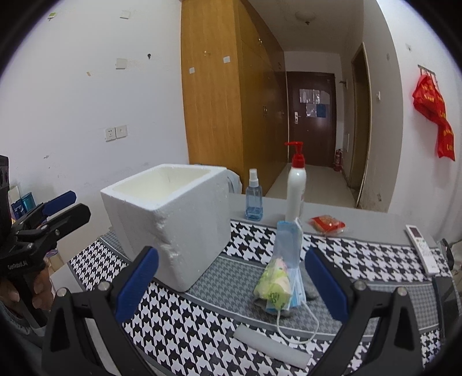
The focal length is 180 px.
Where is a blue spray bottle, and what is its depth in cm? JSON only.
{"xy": [254, 197], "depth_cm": 42.5}
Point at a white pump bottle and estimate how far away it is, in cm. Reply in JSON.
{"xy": [294, 190], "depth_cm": 34.1}
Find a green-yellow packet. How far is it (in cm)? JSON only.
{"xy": [273, 282], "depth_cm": 19.9}
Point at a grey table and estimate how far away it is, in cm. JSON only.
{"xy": [360, 219], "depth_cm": 39.2}
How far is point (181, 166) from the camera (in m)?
0.361
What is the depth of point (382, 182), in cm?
110.9
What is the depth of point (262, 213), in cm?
47.7
